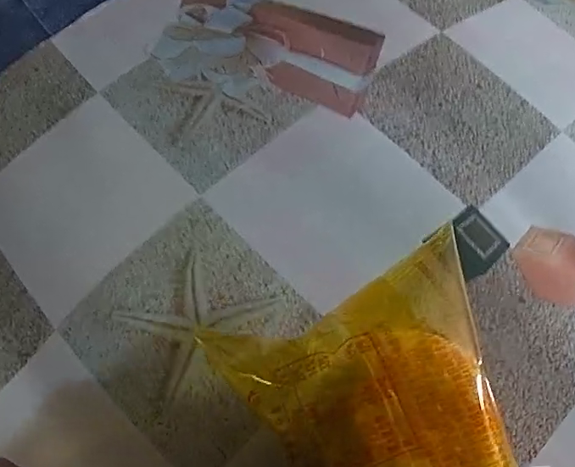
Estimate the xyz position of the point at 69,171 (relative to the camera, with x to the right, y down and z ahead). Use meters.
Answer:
(-0.078, -0.025, 0.174)

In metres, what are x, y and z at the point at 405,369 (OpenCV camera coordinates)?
(0.023, 0.026, 0.096)

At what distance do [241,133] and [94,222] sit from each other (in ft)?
0.188

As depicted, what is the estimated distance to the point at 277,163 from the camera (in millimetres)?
175

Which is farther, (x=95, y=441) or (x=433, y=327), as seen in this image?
(x=95, y=441)

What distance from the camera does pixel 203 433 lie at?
136mm

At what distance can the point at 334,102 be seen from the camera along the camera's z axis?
0.614 feet

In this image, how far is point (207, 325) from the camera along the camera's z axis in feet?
0.491

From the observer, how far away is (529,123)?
187 millimetres

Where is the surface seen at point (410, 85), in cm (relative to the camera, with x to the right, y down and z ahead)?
(4.4, -5.9, 19.3)

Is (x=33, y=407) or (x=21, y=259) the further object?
(x=21, y=259)

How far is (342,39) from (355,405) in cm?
15.6

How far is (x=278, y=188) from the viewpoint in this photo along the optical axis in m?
0.170

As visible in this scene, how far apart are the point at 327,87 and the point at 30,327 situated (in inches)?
5.13

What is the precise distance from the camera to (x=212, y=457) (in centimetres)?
13.3

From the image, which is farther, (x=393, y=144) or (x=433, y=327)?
(x=393, y=144)

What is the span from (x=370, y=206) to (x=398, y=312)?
66 millimetres

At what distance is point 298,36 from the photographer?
203 mm

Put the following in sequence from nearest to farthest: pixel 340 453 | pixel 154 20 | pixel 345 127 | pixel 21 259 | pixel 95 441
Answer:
pixel 340 453 < pixel 95 441 < pixel 21 259 < pixel 345 127 < pixel 154 20

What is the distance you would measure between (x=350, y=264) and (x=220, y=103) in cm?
7.7

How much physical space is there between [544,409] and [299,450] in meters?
0.087

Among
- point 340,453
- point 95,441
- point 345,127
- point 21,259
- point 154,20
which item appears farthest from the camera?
point 154,20

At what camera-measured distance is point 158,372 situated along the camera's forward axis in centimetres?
14.4
